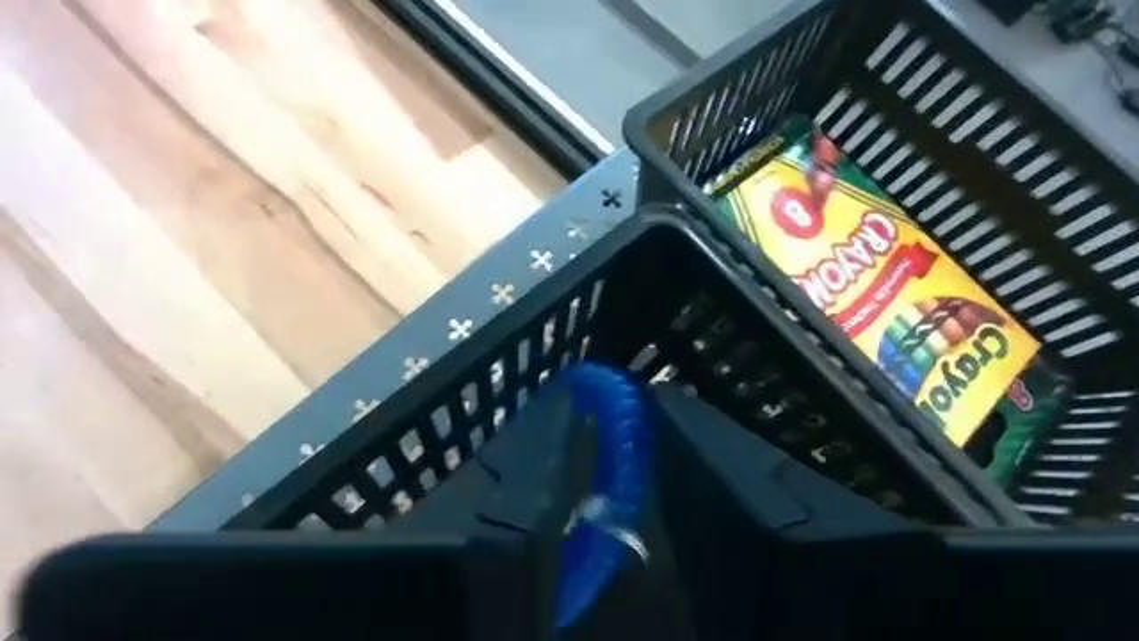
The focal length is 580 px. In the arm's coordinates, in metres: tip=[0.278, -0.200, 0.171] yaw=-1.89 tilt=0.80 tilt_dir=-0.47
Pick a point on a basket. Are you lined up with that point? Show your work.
Basket: pixel (1009, 187)
Spot straight below the gripper: (623, 419)
Offset right in the image ≈ 0.126 m
Offset up in the image ≈ 0.081 m
Image right, in the arm's axes = (cos(yaw), sin(yaw)) = (cos(-1.89), sin(-1.89)) = (-0.314, -0.949)
Image up, in the arm's axes = (-sin(yaw), cos(yaw)) = (0.949, -0.314)
Move = offset right × image right + offset up × image up = 0.126 × (-0.314, -0.949) + 0.081 × (0.949, -0.314) = (0.037, -0.145) m
New position = tip + move = (0.278, -0.200) + (0.037, -0.145) = (0.315, -0.345) m
Distance to move = √(0.037² + (-0.145)²) = 0.150 m
Lined up (within 0.02 m)? 0.150 ≥ 0.02, so no
